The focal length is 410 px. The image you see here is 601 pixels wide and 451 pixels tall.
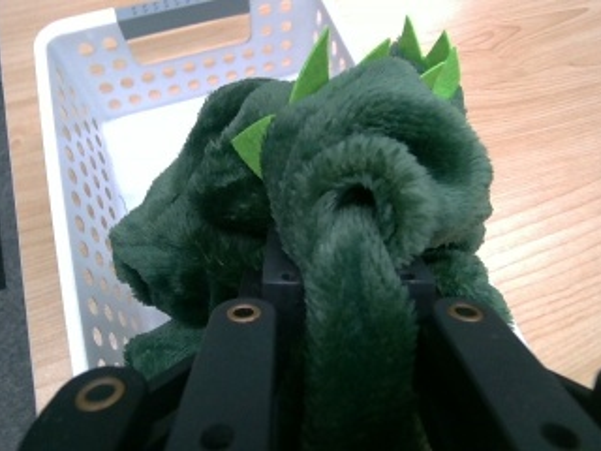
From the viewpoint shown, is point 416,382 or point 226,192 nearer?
point 416,382

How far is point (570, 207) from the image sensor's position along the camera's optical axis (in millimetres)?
282

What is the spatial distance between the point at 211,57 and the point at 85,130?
0.095 m

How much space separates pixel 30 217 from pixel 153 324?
11.2 centimetres

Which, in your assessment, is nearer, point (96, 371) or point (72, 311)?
point (96, 371)

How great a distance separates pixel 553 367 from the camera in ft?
0.781

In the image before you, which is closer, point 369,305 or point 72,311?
point 369,305

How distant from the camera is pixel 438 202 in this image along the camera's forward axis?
0.084 meters

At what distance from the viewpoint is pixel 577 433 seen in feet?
0.161

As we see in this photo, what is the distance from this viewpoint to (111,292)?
20.6 centimetres

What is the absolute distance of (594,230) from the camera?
27.6 centimetres

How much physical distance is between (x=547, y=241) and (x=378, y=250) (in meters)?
0.243

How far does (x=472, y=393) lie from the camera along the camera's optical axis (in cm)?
5.9

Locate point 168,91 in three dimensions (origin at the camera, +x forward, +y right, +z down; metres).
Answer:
(0.285, -0.094, -0.095)

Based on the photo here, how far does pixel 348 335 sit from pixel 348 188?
1.14 inches

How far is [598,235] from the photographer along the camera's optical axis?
274mm

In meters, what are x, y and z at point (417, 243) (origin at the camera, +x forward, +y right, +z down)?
(0.081, 0.023, 0.004)
